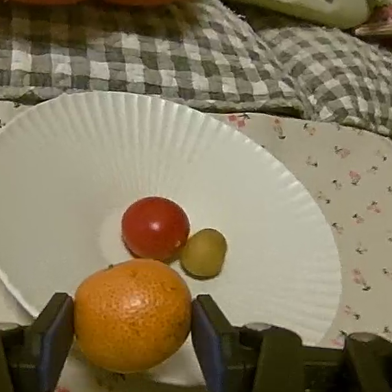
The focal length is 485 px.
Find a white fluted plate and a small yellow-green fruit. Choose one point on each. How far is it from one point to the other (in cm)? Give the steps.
White fluted plate: at (75, 157), depth ~ 29.4 cm
Small yellow-green fruit: at (203, 252), depth ~ 26.9 cm
Offset in the image plane ~ 9.4 cm
Depth offset = 29.4 - 26.9 = 2.5 cm
Distance = sqrt(offset in the image plane**2 + depth offset**2) = sqrt(9.4**2 + 2.5**2) = 9.7 cm
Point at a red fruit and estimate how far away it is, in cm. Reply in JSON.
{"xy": [155, 236], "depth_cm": 26.4}
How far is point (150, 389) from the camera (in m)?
0.22
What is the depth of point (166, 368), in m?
0.19
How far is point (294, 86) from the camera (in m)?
0.45
